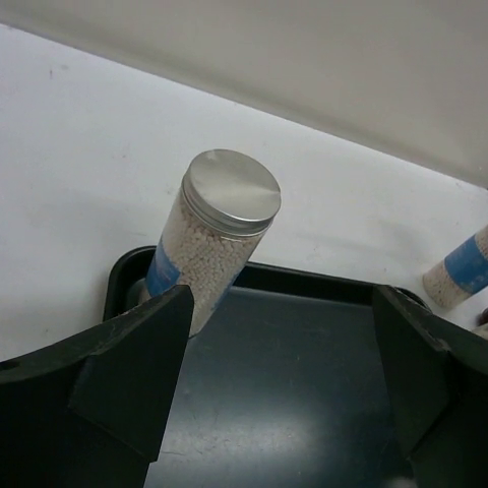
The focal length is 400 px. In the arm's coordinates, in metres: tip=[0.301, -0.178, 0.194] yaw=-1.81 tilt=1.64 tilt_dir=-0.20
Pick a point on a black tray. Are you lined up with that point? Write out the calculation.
Black tray: pixel (282, 402)
Going straight down, the gripper lands at: (159, 439)
Offset right in the image ≈ 0.090 m
Offset up in the image ≈ 0.044 m
Image right, in the arm's axes = (cos(yaw), sin(yaw)) = (cos(-1.81), sin(-1.81)) = (-0.237, -0.972)
Image up, in the arm's axes = (-sin(yaw), cos(yaw)) = (0.972, -0.237)
Move = offset right × image right + offset up × image up = 0.090 × (-0.237, -0.972) + 0.044 × (0.972, -0.237) = (0.021, -0.098) m
Target = tip + move = (0.301, -0.178) + (0.021, -0.098) = (0.322, -0.276) m
Distance to move = √(0.021² + (-0.098)²) = 0.100 m
Lined up (within 0.02 m)? 0.100 ≥ 0.02, so no
